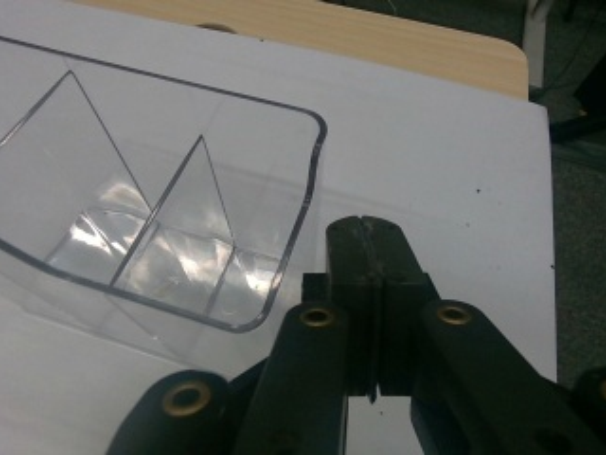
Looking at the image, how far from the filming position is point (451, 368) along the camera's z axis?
0.059 meters

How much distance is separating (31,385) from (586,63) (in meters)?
1.528

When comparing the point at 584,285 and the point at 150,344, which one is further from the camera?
the point at 584,285

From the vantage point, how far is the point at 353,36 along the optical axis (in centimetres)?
32.4

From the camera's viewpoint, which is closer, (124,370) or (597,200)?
(124,370)

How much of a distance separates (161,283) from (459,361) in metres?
0.165

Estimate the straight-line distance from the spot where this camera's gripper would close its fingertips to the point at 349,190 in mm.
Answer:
122

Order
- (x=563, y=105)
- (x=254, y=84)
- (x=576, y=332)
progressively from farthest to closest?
(x=563, y=105)
(x=576, y=332)
(x=254, y=84)

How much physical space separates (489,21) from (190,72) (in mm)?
1380

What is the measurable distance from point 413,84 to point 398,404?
0.203m

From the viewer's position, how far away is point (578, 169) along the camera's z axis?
989 millimetres

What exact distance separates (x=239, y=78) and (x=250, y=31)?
6.9 centimetres

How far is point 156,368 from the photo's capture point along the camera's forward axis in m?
0.179

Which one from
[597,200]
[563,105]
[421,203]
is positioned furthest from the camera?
[563,105]

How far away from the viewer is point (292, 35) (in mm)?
322

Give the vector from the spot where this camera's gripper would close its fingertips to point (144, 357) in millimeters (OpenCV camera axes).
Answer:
(-83, 48, 70)

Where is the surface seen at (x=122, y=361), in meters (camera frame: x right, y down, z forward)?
(-0.078, 0.058, 0.180)

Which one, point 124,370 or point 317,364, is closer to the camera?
point 317,364

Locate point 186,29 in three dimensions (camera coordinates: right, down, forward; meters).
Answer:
(-0.085, -0.146, 0.306)

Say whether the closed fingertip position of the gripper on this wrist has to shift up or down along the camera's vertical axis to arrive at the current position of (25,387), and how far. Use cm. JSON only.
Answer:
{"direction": "down", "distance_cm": 5.8}

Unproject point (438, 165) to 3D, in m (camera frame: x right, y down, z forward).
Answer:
(0.080, -0.036, 0.238)

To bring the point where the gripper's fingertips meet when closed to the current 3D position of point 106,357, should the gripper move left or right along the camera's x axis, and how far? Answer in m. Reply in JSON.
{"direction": "left", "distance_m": 0.099}

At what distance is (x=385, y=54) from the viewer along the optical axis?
1.034ft

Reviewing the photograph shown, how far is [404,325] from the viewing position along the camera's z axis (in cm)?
7.8

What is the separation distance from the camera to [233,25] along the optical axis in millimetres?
324

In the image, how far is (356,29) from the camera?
0.331 m

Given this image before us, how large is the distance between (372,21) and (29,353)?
325 mm
